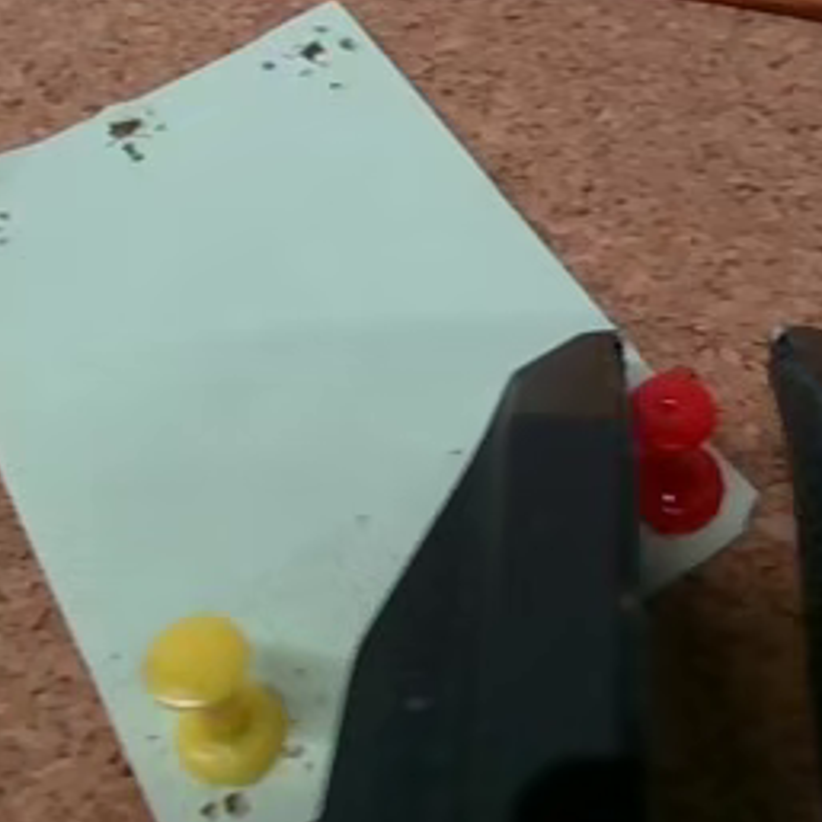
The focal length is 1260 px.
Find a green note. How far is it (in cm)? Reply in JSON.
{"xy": [286, 404], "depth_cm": 10.8}
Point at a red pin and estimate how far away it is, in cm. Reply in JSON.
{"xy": [670, 436], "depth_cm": 9.3}
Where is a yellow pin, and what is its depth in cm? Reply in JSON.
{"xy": [222, 695], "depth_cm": 8.2}
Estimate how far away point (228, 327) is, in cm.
11.3
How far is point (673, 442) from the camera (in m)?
0.09
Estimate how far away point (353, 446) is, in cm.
10.6
